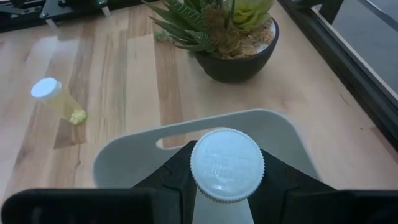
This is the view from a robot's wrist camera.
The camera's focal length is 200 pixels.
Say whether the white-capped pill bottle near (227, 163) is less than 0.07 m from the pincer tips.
Yes

